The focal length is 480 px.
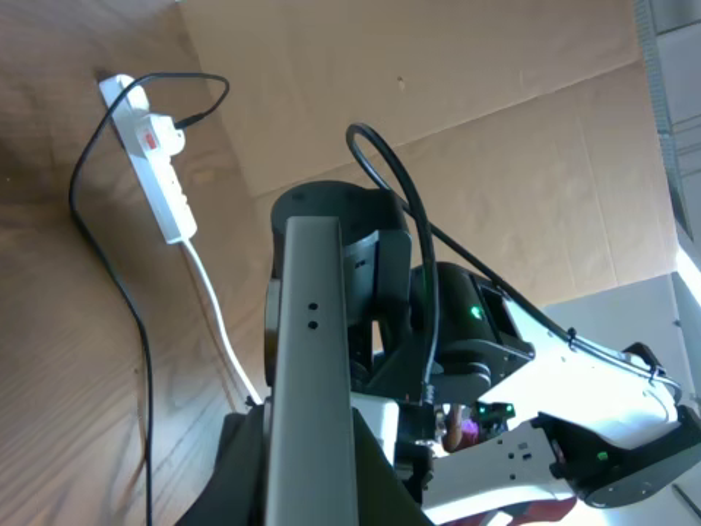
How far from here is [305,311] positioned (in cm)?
9.3

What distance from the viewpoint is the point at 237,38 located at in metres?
0.933

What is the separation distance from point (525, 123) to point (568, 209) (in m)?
0.190

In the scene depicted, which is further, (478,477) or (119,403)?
(478,477)

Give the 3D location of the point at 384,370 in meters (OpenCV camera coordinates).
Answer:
(0.018, 0.056, 0.252)

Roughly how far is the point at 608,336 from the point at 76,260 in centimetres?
390.9

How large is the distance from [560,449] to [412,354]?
0.825 ft

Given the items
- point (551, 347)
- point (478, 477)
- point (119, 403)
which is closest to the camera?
point (551, 347)

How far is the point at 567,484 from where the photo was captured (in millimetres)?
414

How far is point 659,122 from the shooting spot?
3.027 m

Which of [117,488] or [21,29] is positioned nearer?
[117,488]

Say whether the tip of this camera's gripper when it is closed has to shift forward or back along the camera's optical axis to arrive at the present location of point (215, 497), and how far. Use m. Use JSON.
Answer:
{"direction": "back", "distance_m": 0.035}

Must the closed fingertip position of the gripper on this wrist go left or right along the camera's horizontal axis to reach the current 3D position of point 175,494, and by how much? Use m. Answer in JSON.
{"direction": "left", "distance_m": 0.163}

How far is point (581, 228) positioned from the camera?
0.965 m

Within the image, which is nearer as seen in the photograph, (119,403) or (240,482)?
(240,482)

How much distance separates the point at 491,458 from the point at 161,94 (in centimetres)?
66.6

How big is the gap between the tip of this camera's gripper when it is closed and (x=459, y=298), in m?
0.204

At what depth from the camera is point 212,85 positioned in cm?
95.6

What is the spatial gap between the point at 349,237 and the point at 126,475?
0.319 meters

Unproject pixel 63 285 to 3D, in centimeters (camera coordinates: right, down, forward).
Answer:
(-24.3, 1.9, 38.5)

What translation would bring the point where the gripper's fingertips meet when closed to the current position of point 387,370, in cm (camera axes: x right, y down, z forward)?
(2.6, 2.2, 15.7)

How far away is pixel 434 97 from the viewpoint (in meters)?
0.929

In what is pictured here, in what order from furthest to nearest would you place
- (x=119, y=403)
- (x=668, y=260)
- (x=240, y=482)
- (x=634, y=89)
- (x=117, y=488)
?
(x=668, y=260), (x=634, y=89), (x=119, y=403), (x=117, y=488), (x=240, y=482)

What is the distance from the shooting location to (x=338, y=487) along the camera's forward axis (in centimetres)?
6.7

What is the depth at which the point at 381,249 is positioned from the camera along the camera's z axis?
0.233 m

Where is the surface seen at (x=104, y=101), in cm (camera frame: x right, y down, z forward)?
(-29.1, -19.1, 54.0)

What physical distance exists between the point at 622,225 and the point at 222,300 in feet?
2.546
